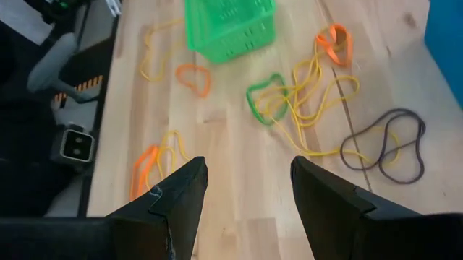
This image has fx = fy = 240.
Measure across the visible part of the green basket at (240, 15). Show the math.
Real size ≈ 11.0 cm
Edges: (186, 31), (274, 31)
Size in the image = 274 - 186 = 88 px
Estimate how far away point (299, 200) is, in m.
0.095
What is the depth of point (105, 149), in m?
0.370
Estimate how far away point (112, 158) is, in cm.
35.6
